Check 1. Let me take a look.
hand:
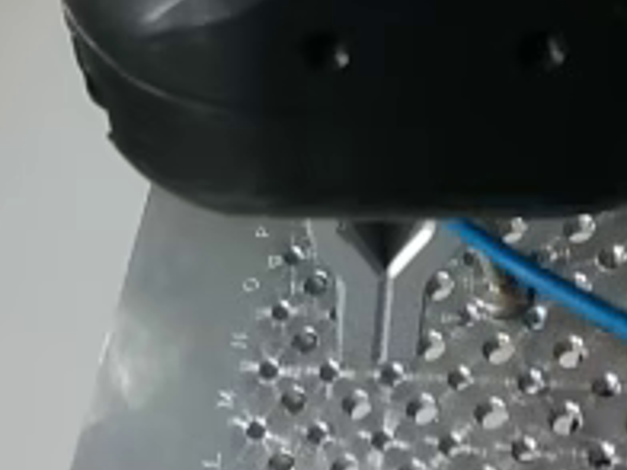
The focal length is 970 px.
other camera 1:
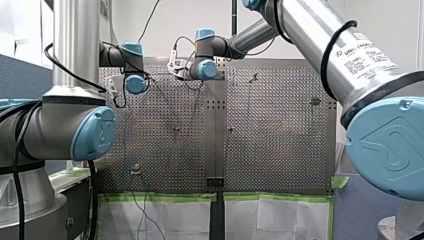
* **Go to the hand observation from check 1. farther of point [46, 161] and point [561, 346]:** point [46, 161]
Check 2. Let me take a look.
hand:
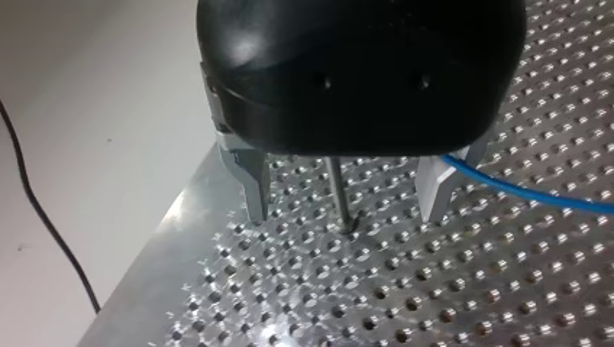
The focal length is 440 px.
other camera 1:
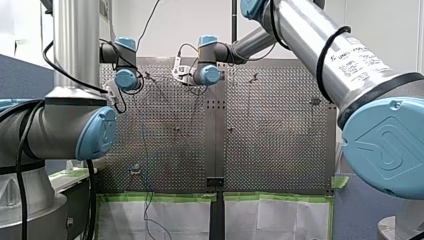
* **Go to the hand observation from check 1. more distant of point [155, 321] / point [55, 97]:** point [55, 97]
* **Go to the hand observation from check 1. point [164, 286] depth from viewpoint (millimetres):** 336
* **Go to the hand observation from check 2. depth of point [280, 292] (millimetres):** 294
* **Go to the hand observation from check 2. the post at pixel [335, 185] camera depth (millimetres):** 270
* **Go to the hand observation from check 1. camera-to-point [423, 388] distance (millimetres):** 287
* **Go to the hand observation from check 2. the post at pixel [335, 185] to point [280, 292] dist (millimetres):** 83
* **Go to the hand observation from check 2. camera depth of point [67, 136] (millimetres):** 1467
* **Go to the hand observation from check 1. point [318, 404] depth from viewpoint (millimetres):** 295
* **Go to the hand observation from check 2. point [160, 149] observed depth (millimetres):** 1363
